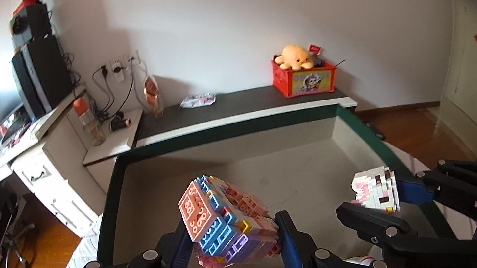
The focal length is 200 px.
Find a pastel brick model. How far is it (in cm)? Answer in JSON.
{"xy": [232, 226], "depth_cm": 7.5}
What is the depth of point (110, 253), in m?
0.131
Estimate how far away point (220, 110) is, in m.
0.971
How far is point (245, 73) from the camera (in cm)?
108.3
